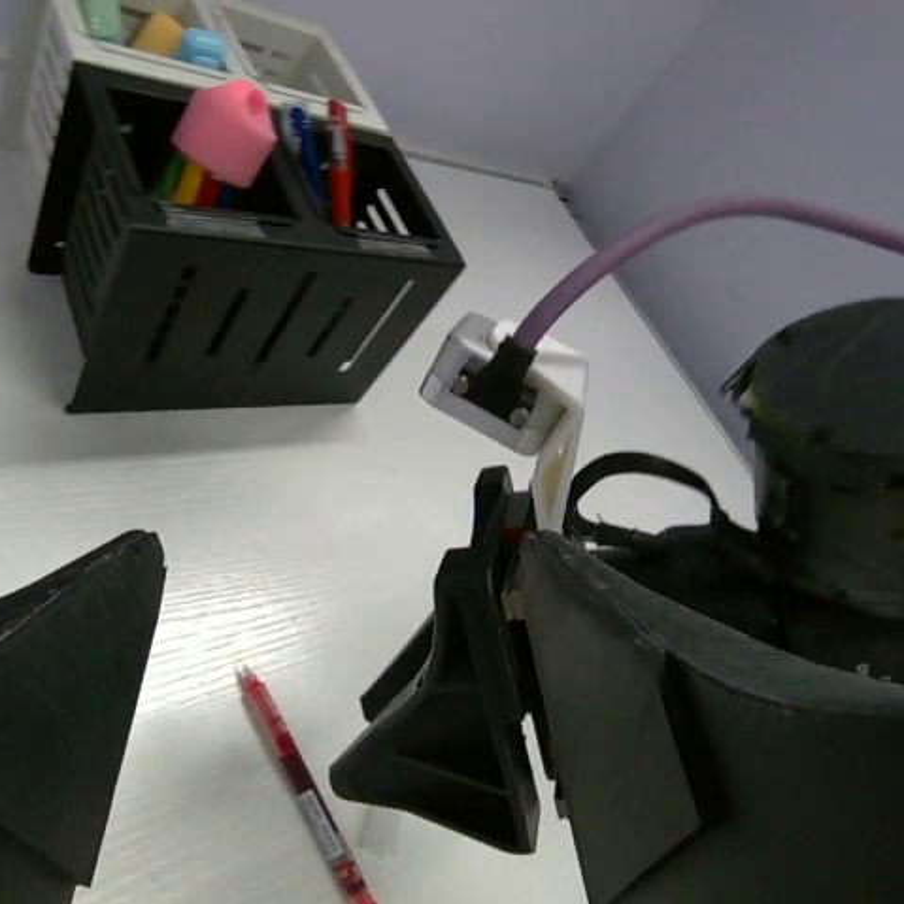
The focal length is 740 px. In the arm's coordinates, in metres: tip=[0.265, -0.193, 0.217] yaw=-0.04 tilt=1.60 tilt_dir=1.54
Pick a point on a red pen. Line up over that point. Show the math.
Red pen: at (331, 844)
Where the gripper would land: (104, 813)
Offset right in the picture ≈ 0.096 m
Offset up in the picture ≈ -0.001 m
Picture right, in the arm's axes = (cos(yaw), sin(yaw)) = (cos(-0.04), sin(-0.04)) = (0.999, -0.040)
Picture up, in the arm's axes = (-sin(yaw), cos(yaw)) = (0.040, 0.999)
Move = offset right × picture right + offset up × picture up = 0.096 × (0.999, -0.040) + (-0.001) × (0.040, 0.999) = (0.096, -0.005) m
Goal = tip + move = (0.265, -0.193) + (0.096, -0.005) = (0.361, -0.198) m
Length of the move = √(0.096² + (-0.005)²) = 0.096 m
Lined up before moving (within 0.02 m)? 0.096 ≥ 0.02, so no
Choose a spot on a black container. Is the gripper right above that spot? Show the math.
Black container: at (255, 302)
Where the gripper would land: (104, 813)
Offset right in the picture ≈ 0.004 m
Offset up in the picture ≈ 0.208 m
Picture right, in the arm's axes = (cos(yaw), sin(yaw)) = (cos(-0.04), sin(-0.04)) = (0.999, -0.040)
Picture up, in the arm's axes = (-sin(yaw), cos(yaw)) = (0.040, 0.999)
Move = offset right × picture right + offset up × picture up = 0.004 × (0.999, -0.040) + 0.208 × (0.040, 0.999) = (0.012, 0.208) m
Goal = tip + move = (0.265, -0.193) + (0.012, 0.208) = (0.277, 0.015) m
Length of the move = √(0.012² + 0.208²) = 0.208 m
Lined up (within 0.02 m)? 0.208 ≥ 0.02, so no
